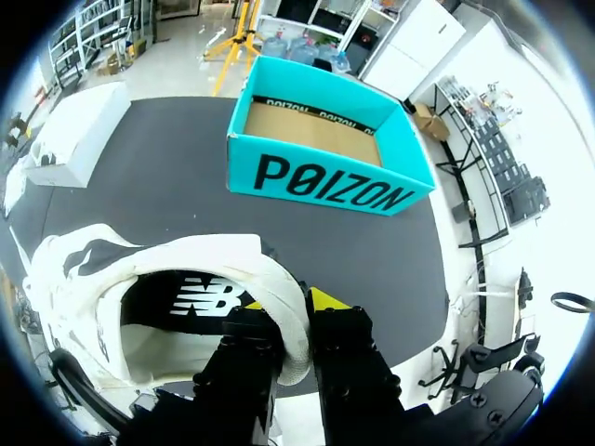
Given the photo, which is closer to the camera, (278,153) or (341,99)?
(278,153)

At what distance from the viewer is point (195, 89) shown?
1.386m

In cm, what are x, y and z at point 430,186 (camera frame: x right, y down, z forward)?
(27.1, -6.8, 33.6)

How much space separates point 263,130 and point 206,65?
2137 mm

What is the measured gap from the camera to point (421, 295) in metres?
0.435

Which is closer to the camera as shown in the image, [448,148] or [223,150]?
[223,150]

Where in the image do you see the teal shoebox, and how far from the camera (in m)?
(325, 180), 0.331 m

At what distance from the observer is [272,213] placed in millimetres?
384

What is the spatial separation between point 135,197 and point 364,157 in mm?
578

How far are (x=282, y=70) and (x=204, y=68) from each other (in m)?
2.034

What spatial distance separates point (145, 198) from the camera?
30.7 centimetres

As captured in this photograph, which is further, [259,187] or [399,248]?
[399,248]

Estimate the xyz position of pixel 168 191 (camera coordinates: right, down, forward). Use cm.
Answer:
(-26.0, -5.5, 32.9)

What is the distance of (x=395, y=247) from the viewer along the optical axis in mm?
454

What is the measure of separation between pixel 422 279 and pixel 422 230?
0.482ft

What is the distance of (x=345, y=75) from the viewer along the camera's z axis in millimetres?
2218

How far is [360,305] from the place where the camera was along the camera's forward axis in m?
0.374

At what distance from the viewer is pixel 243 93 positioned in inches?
10.39
